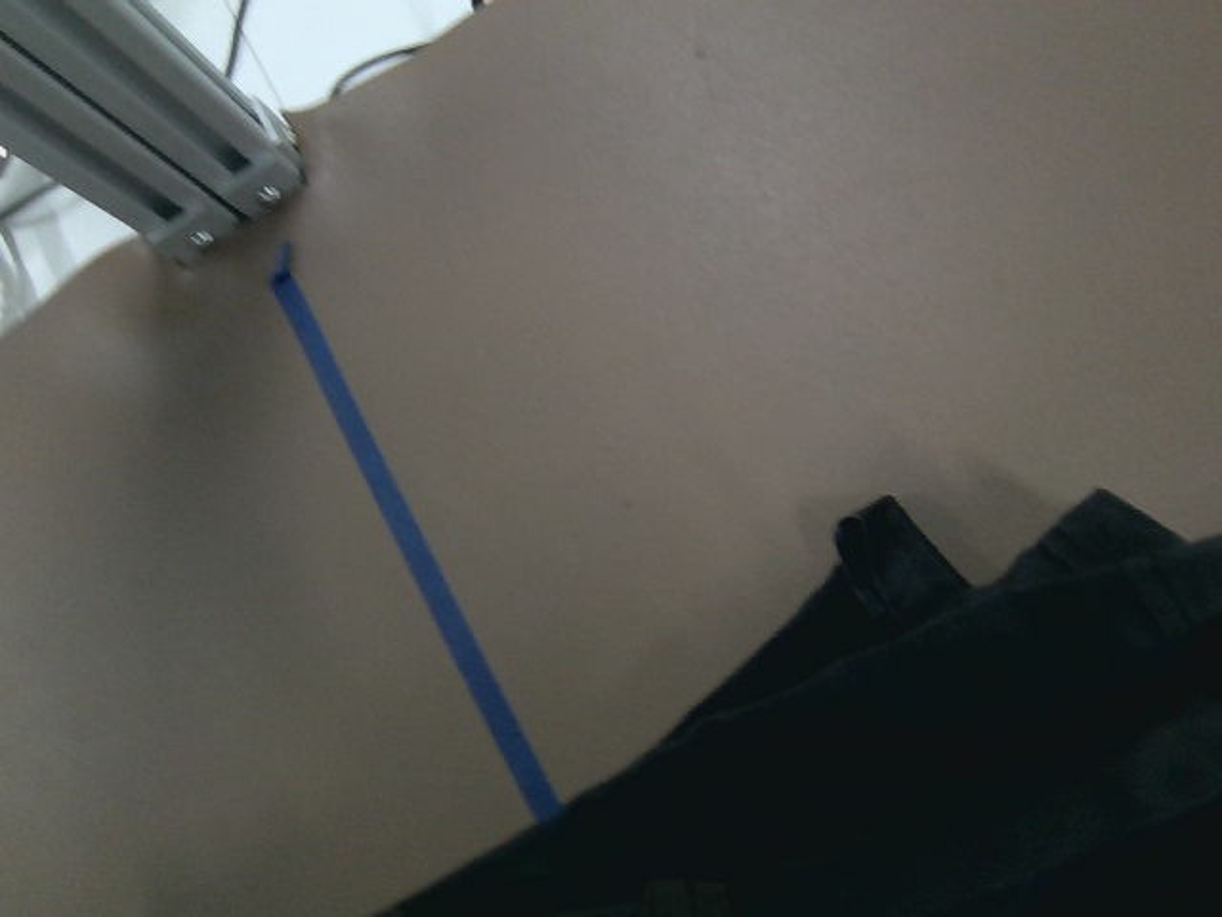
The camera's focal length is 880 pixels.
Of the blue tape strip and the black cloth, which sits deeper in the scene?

the blue tape strip

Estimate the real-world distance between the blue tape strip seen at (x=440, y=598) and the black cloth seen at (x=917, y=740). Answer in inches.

~6.1 inches

